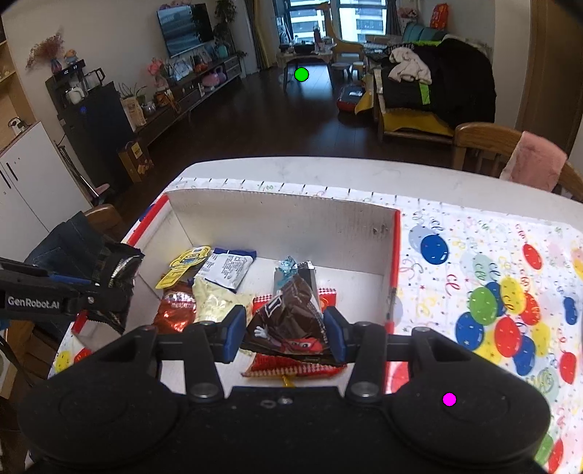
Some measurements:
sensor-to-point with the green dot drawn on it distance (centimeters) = 342.9
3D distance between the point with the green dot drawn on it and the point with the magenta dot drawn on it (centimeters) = 427.8
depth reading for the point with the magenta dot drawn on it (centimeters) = 4.7
